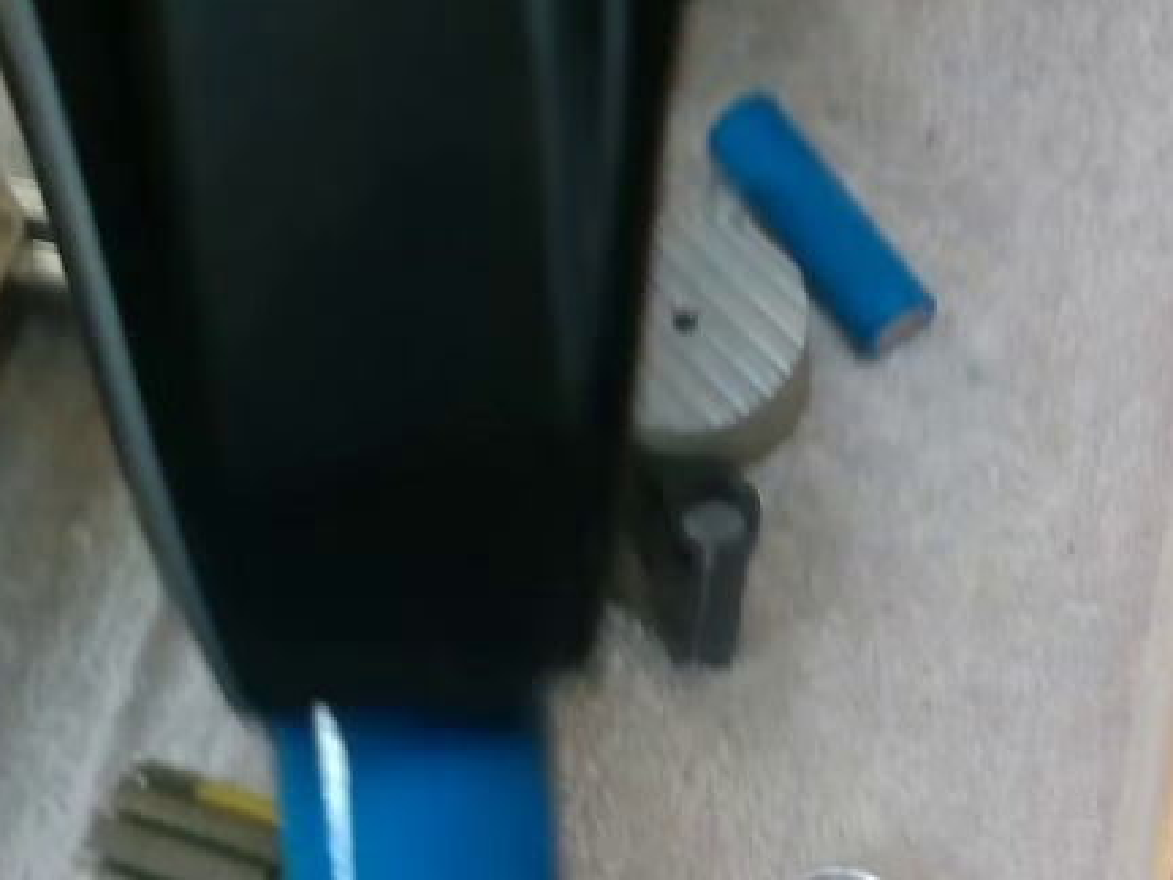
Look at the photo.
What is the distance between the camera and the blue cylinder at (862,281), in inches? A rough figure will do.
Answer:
About 13 in
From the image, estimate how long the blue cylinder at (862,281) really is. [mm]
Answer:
About 65 mm
